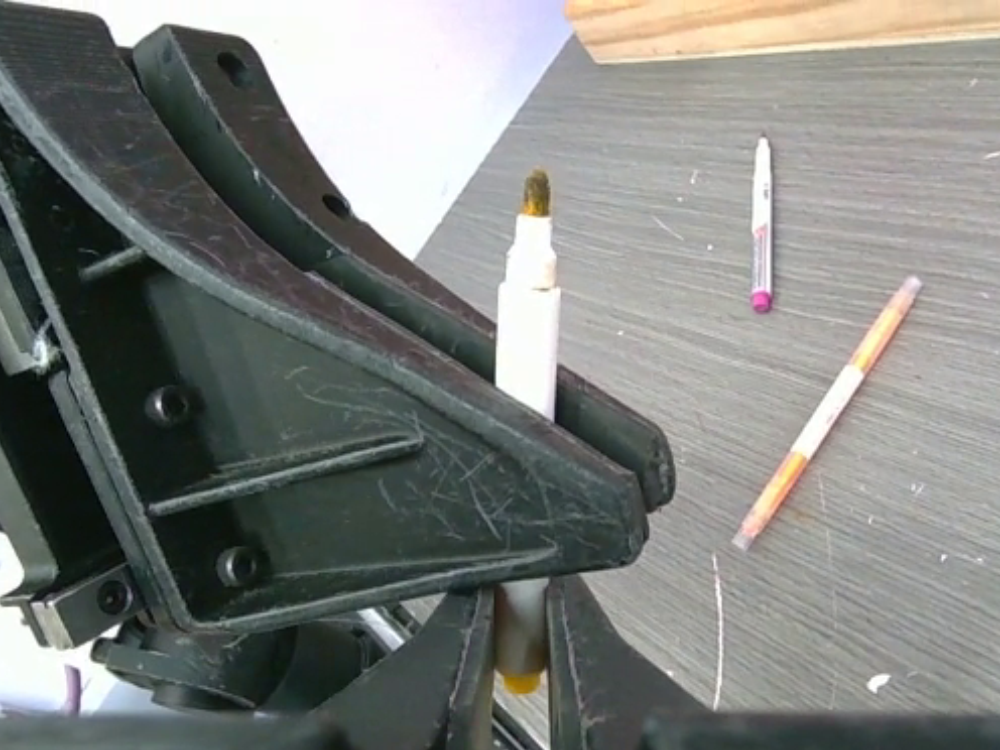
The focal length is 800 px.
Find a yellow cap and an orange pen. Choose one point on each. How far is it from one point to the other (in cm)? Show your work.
Yellow cap: pixel (519, 684), depth: about 13.9 cm
Orange pen: pixel (878, 337), depth: about 37.3 cm
Gap in the image plane: about 19.7 cm
Depth gap = 37.3 - 13.9 = 23.4 cm
Total distance = sqrt(gap in the image plane^2 + depth gap^2) = sqrt(19.7^2 + 23.4^2) = 30.6 cm
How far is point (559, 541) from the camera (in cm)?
11.9
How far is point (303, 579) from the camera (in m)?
0.14
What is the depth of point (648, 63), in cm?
59.5
